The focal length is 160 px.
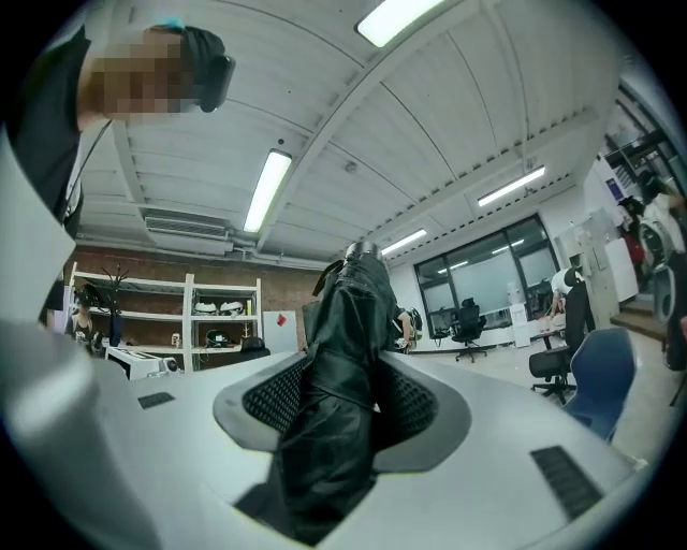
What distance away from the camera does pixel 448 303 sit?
3910mm

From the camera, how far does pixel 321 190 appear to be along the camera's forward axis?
2.058 metres

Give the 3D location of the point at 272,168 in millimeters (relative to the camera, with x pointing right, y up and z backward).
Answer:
(-611, 918, -1196)

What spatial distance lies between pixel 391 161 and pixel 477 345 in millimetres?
3854

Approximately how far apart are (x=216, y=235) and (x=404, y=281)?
477.0 centimetres

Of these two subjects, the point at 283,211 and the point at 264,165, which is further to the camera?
the point at 283,211

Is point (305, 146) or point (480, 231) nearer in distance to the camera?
point (305, 146)

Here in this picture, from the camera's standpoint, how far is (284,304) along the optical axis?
3229 mm

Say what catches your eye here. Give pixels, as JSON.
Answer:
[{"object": "folded umbrella", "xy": [360, 301]}]

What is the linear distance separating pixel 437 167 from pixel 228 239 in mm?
3343

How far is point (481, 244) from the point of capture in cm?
328.6

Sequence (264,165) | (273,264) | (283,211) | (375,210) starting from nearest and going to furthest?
(264,165)
(283,211)
(375,210)
(273,264)

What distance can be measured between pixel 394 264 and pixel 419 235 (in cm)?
232.4

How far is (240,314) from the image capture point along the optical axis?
2251 millimetres

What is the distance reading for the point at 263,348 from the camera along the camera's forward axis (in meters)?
2.001

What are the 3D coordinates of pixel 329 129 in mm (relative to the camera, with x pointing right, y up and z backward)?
(-115, 1193, -1077)

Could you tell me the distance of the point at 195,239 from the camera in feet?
6.353

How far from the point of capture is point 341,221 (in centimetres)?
281.7
